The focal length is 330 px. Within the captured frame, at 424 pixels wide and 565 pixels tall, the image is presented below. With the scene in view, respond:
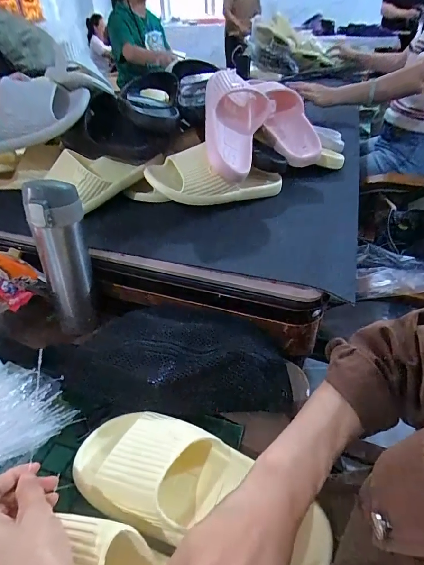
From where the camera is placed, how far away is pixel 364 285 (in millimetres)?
647

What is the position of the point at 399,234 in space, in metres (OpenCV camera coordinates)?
(0.544, -0.139, 0.962)

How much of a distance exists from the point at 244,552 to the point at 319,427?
11.4 cm

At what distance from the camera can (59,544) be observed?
0.756 ft

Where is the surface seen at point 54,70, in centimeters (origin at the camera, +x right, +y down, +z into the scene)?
(-35.0, -47.1, 73.5)

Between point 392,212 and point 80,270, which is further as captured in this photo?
point 392,212

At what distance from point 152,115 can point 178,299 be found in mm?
316

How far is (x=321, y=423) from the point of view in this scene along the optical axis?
0.971ft

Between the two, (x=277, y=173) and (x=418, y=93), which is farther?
(x=418, y=93)

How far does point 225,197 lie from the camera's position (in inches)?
22.23

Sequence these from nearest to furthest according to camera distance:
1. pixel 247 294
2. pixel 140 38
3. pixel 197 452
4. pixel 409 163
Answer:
pixel 197 452, pixel 247 294, pixel 409 163, pixel 140 38

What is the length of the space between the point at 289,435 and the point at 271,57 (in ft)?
5.19

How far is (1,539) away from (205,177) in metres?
0.47

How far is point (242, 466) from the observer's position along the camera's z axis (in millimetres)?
327

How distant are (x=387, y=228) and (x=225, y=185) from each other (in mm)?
653

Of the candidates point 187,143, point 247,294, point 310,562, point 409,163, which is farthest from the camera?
point 409,163

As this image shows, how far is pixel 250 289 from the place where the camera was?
434 millimetres

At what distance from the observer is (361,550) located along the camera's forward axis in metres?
0.26

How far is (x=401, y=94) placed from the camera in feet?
3.41

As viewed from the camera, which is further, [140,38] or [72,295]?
[140,38]

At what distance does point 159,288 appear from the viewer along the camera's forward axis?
490 millimetres

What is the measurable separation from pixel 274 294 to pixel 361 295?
300 mm

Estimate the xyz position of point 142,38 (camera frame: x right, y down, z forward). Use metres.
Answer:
(-0.373, -1.309, 1.775)
